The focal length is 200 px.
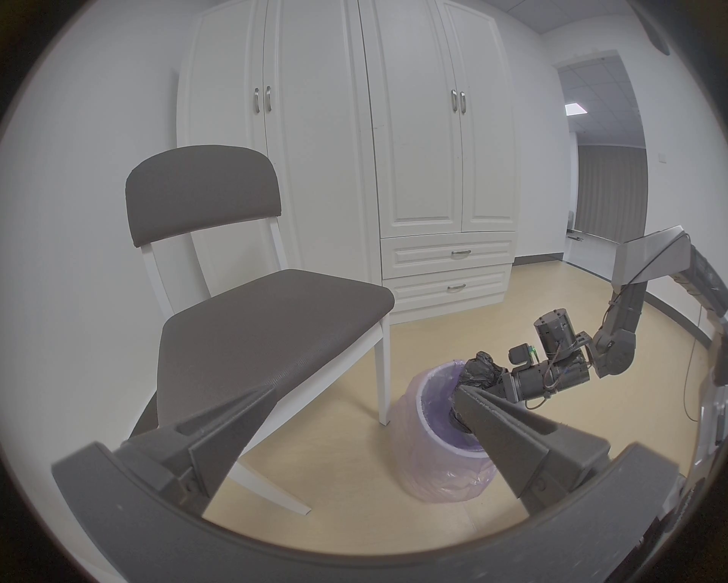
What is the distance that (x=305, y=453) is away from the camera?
1.471 ft

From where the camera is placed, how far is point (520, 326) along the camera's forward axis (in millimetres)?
852

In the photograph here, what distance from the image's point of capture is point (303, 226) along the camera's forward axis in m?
0.73

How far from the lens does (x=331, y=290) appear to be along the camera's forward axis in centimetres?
37.3

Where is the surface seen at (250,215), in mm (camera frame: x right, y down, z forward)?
(-298, -201, 454)

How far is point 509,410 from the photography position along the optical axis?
0.202ft

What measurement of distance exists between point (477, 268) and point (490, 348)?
0.42 meters

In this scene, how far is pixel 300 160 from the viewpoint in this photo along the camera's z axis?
0.62 m

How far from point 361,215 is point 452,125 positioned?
575mm

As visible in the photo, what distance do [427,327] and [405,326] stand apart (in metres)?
0.11

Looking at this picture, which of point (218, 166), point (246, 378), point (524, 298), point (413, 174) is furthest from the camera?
point (524, 298)

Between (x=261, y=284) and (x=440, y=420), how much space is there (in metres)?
0.52

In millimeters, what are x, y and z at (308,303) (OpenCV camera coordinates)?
(-96, 19, 330)

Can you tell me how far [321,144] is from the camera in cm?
61.2

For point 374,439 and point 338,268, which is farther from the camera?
point 338,268

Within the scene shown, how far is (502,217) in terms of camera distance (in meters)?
0.85

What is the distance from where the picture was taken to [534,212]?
1465 millimetres

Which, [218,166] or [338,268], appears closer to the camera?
[218,166]

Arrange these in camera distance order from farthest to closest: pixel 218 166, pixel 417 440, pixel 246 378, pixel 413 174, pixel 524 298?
pixel 524 298 > pixel 413 174 > pixel 218 166 > pixel 417 440 > pixel 246 378

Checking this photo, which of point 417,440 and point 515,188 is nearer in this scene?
point 417,440

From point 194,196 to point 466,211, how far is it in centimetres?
99.7

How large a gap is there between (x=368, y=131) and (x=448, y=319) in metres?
0.95

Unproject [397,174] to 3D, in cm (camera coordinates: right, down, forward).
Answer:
(13.3, -46.8, 70.3)
